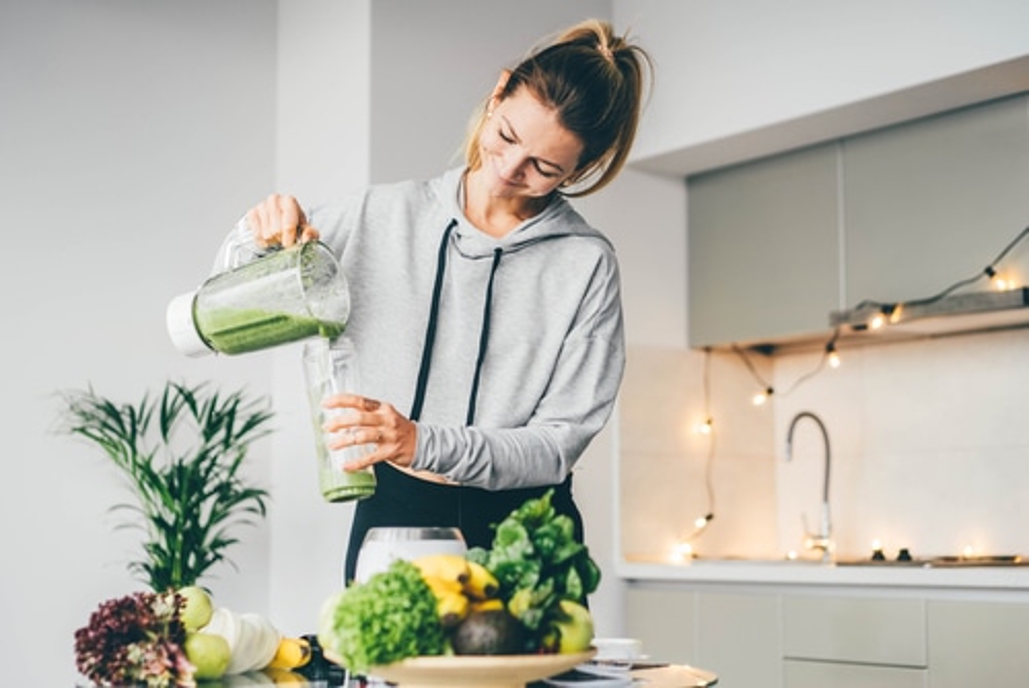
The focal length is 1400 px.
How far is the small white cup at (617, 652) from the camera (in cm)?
173.0
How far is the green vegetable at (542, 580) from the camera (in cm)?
144.6
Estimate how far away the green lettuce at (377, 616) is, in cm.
129.5
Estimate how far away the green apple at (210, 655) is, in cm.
155.3
